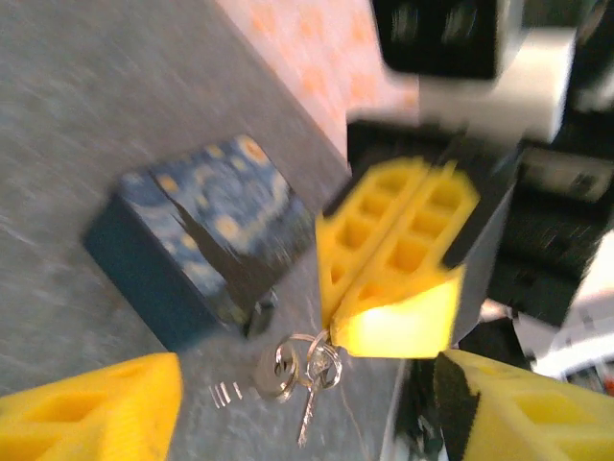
Need to know if the spot at pixel (69, 311) is further from the camera than the spot at pixel (439, 207). Yes
Say how far the spot at pixel (297, 276) is from the spot at pixel (380, 310). Roughly is fine. 34 centimetres
How far is the spot at pixel (69, 311) away from the spot at pixel (439, 207)? Roughly is fine. 25 centimetres
Which of the spot at pixel (201, 325) and the spot at pixel (297, 276) is the camera farther from? The spot at pixel (297, 276)
Depth ordering question: the spot at pixel (130, 347) in front of the spot at pixel (247, 114) relative to the camera? Yes
Need depth of the spot at pixel (380, 310) from the camera. Roughly is fine. 10 centimetres
Distance of the spot at pixel (247, 114) relative to the spot at pixel (130, 347)? Roughly is fine. 37 centimetres
